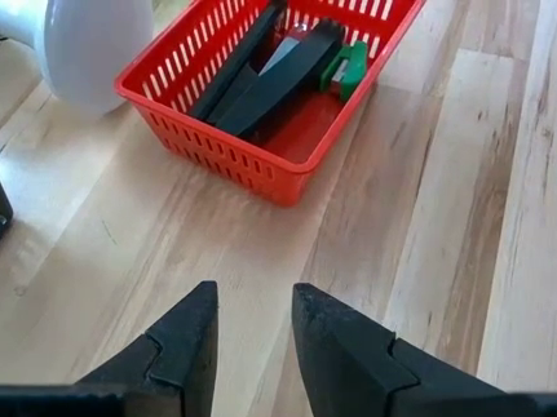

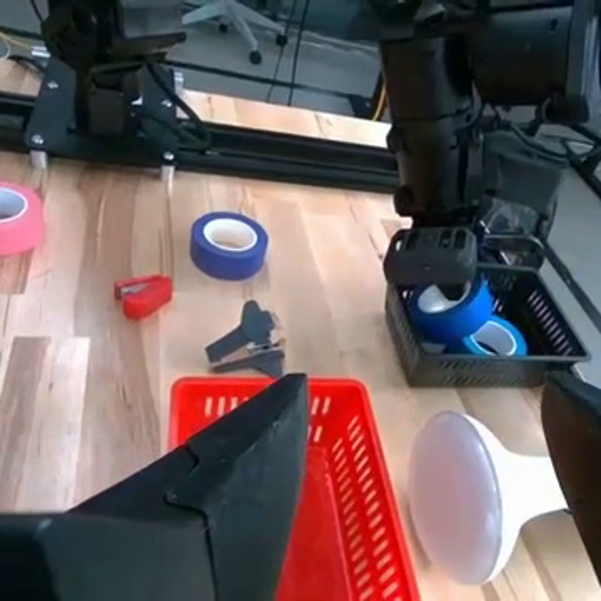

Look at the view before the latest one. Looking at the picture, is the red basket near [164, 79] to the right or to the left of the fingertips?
Left.
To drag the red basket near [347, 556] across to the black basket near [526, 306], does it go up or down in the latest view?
Up.
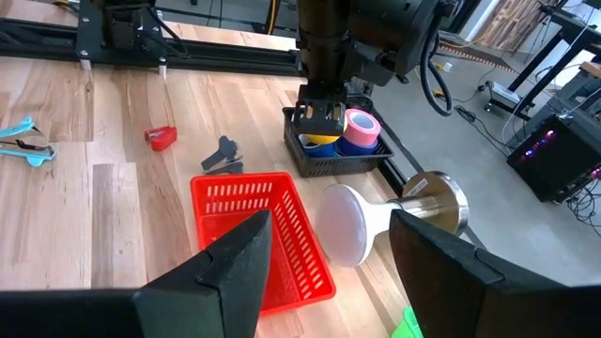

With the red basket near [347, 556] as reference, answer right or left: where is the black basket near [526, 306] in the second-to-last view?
Right.
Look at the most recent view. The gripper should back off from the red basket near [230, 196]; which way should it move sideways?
Right.
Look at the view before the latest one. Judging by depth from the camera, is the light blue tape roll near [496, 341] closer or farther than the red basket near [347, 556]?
Farther.
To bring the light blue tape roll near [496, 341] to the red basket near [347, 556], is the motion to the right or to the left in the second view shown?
Left.
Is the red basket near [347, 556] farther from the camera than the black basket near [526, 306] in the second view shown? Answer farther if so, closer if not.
Closer.
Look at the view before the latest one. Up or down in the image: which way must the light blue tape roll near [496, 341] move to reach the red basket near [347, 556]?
Down.
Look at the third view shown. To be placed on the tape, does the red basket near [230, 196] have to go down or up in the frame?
Up.
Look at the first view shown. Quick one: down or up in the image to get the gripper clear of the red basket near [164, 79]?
Down.
